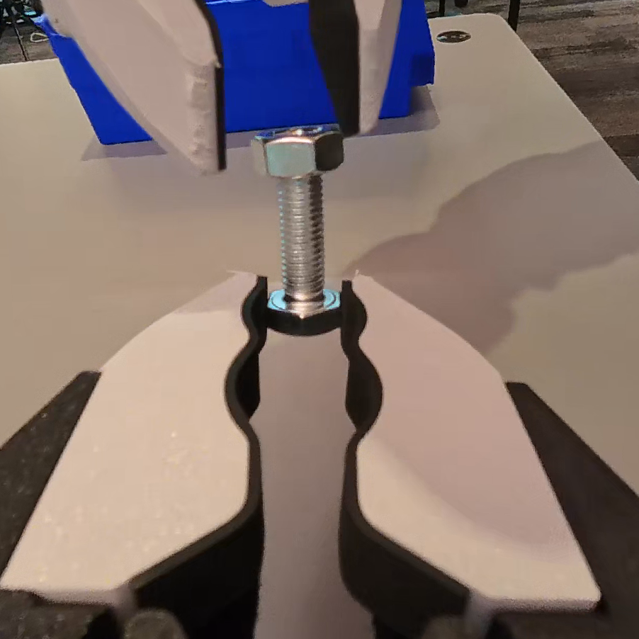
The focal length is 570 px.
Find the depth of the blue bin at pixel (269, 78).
44.8 centimeters

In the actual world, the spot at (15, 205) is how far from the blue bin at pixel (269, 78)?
21.6 centimeters

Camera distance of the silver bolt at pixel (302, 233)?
11.8 centimeters

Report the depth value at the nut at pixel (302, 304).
12.6 centimeters

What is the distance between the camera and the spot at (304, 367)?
27.5 centimeters

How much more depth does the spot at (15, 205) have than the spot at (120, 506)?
35.3 centimeters

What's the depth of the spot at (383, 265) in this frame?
33.0 centimeters

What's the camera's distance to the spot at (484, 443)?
8.3 centimeters

